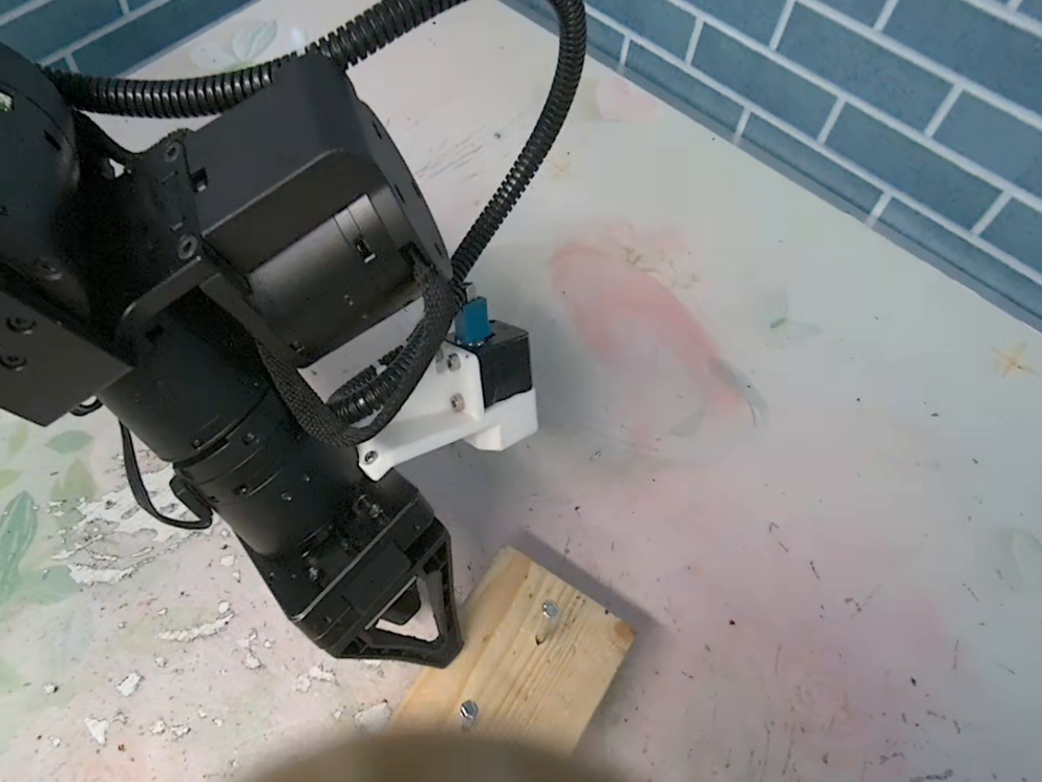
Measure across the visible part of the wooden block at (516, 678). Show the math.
Physical span ~ 8.2 cm
Opposite edges: (481, 734), (575, 589)
Span in the image = sqrt((575 - 481)**2 + (734 - 589)**2) = 173 px
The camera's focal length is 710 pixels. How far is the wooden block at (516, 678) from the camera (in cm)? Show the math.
Depth = focal length * physical span / span in the image = 710 * 8.2 / 173 = 33.7 cm
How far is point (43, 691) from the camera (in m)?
0.38
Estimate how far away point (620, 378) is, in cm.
46.5
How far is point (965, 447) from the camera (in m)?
0.44
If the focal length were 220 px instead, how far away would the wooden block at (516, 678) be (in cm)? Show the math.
Depth = focal length * physical span / span in the image = 220 * 8.2 / 173 = 10.4 cm
